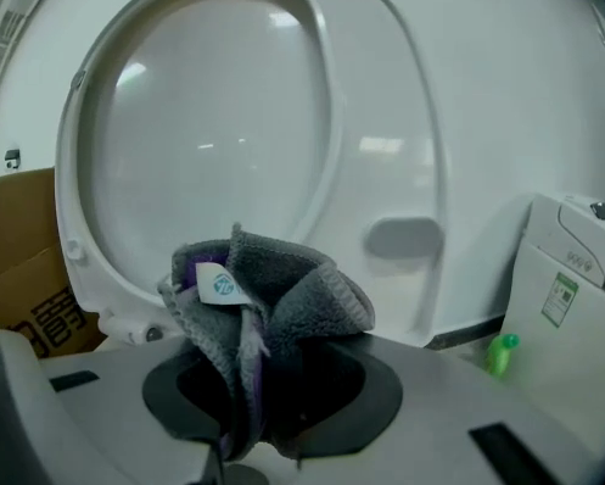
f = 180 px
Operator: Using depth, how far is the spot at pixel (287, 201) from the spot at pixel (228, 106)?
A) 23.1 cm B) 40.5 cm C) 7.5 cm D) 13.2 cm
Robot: C
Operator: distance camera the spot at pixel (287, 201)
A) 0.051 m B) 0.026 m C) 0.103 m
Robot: C
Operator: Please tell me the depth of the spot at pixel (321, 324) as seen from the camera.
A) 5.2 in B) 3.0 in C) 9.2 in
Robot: B
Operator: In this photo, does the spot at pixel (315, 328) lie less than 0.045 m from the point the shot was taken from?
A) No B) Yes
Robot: A
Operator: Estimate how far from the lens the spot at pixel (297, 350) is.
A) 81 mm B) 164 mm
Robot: A
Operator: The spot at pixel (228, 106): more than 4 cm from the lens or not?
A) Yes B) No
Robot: A
